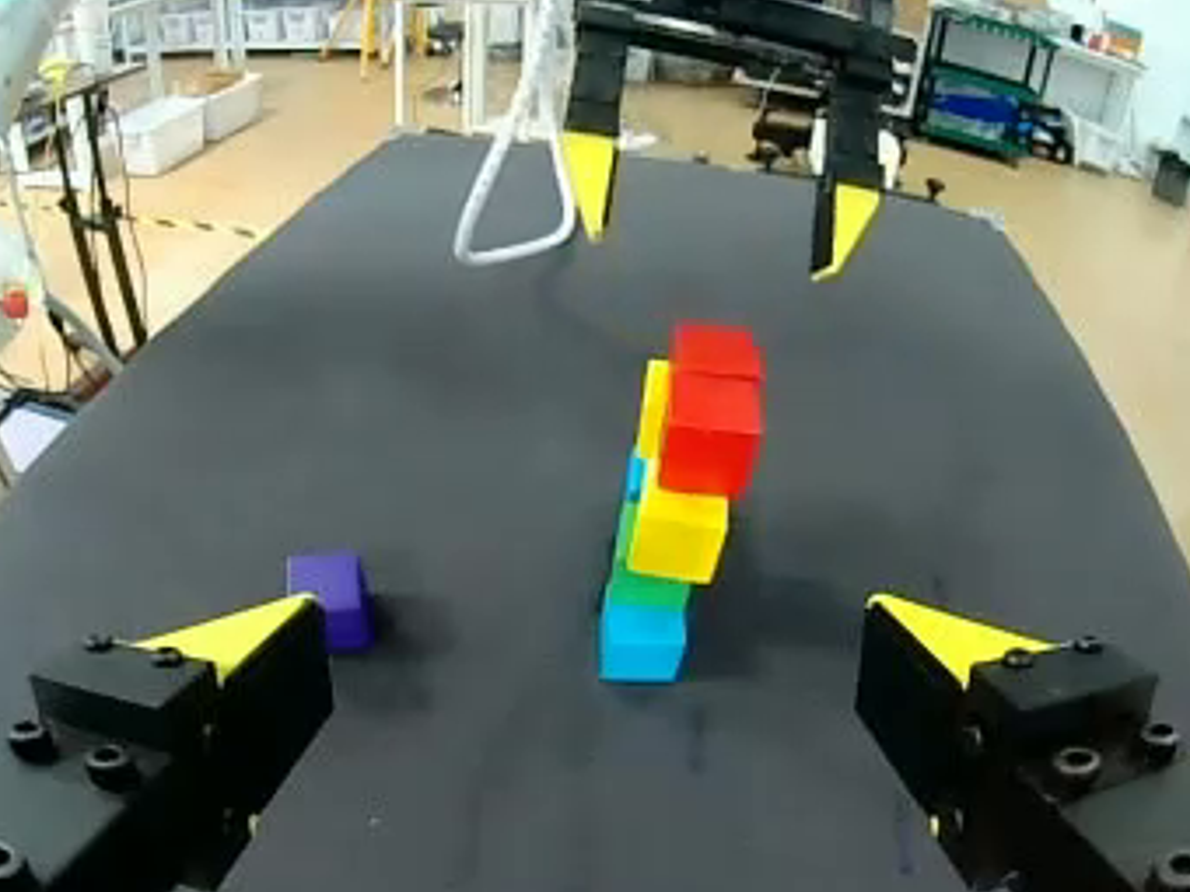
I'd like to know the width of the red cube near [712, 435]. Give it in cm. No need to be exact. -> Something like 3 centimeters.
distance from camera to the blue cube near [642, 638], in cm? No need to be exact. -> 27 centimeters, roughly.
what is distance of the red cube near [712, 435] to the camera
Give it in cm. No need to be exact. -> About 24 centimeters from the camera.
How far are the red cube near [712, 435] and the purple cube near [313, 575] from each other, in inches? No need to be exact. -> Roughly 7 inches in a straight line.
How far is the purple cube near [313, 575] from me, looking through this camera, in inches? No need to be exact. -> The purple cube near [313, 575] sits about 11 inches away.
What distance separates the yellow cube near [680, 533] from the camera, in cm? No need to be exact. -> About 24 centimeters from the camera.
